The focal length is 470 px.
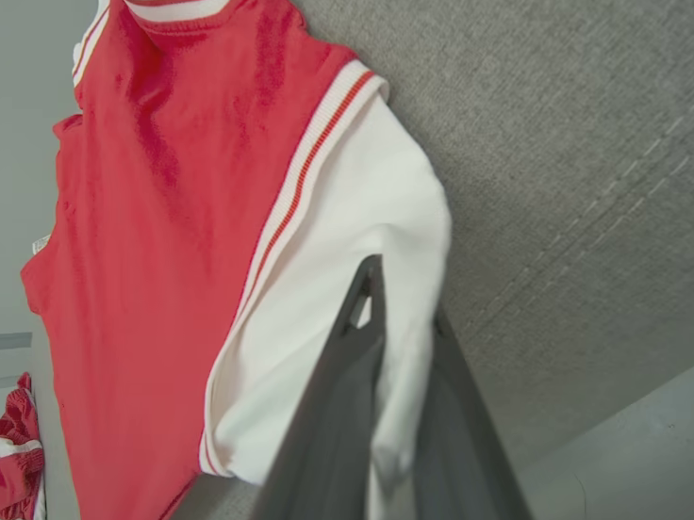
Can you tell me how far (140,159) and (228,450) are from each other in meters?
0.145

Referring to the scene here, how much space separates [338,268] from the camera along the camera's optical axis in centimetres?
13.6

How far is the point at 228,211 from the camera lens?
187 mm

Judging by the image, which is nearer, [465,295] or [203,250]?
[465,295]

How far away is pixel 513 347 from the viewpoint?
13.3cm

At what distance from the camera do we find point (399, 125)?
0.422 ft

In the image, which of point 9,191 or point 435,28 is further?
point 9,191

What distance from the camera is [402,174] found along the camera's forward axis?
0.126 meters

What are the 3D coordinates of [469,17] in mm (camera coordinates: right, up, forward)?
(30, 60, 110)

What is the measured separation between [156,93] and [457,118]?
0.557 ft

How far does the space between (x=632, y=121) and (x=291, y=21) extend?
4.54 inches

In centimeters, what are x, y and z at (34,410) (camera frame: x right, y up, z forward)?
(-37.6, -18.1, 58.9)

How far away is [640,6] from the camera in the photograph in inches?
3.36

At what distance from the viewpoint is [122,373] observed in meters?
0.276

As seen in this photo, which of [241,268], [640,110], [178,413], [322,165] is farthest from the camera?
[178,413]

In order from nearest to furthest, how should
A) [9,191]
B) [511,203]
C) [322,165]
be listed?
[511,203] < [322,165] < [9,191]

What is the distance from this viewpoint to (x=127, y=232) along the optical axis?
25.6 centimetres

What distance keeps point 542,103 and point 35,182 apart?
97.4 cm

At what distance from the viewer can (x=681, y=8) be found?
3.20 inches

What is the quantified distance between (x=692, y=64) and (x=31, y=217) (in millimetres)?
1062

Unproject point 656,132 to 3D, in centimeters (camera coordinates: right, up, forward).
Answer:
(6.5, 2.7, 9.2)

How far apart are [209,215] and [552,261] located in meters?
0.140

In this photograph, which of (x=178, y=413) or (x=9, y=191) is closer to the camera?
(x=178, y=413)
